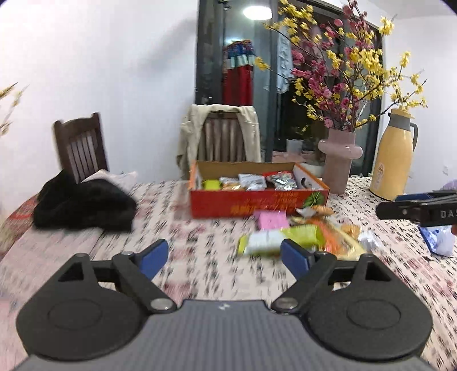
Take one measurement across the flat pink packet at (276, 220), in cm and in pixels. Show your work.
Real span ≈ 6.8 cm
Opposite edges: (256, 220), (288, 220)
Apparent span = 288 - 256 = 32 px
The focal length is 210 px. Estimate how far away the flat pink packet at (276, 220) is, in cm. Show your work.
Depth = focal length · real span / apparent span = 210 · 6.8 / 32 = 44.6 cm
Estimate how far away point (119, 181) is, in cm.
61.7
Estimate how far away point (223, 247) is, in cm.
37.8
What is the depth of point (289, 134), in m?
3.707
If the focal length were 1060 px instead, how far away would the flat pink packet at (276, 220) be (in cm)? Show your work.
Depth = focal length · real span / apparent span = 1060 · 6.8 / 32 = 225.2 cm
